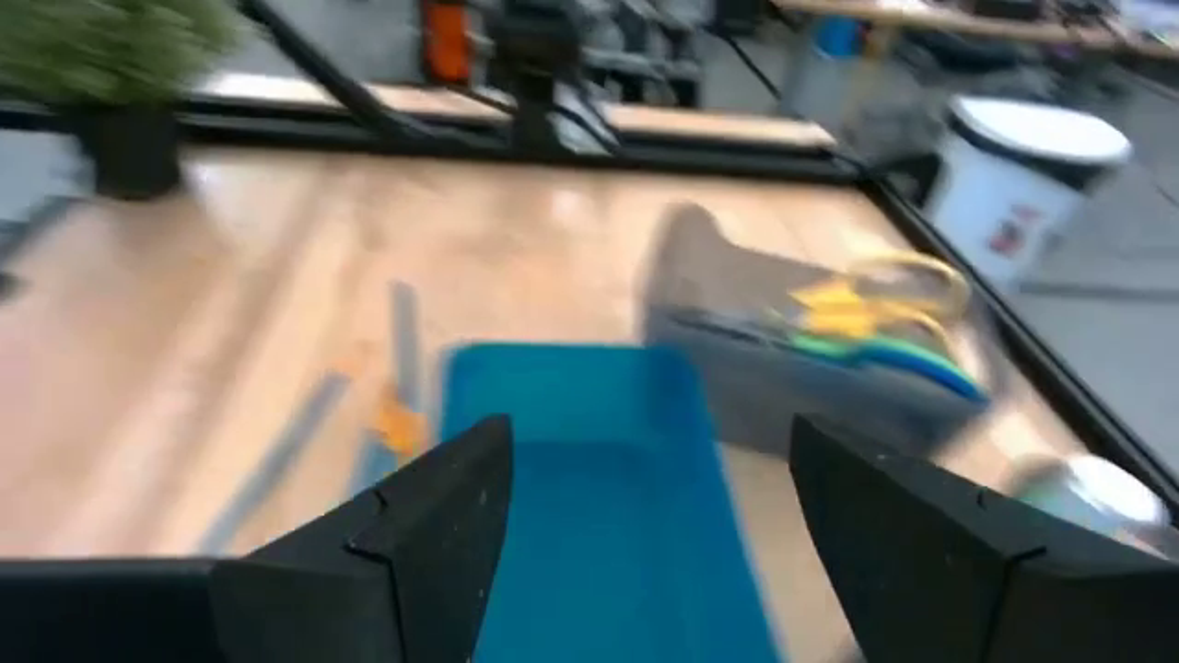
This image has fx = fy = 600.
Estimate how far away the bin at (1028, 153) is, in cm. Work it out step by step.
Actual size ≈ 47.5 cm
Edges: (949, 110), (1067, 218)
Apparent size = √((1067 - 949)² + (218 - 110)²) = 160 px
Distance = focal length · actual size / apparent size = 600 · 47.5 / 160 = 178.1 cm
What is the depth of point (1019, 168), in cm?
166.5
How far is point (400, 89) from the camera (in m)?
0.68
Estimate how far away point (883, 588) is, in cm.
7.7
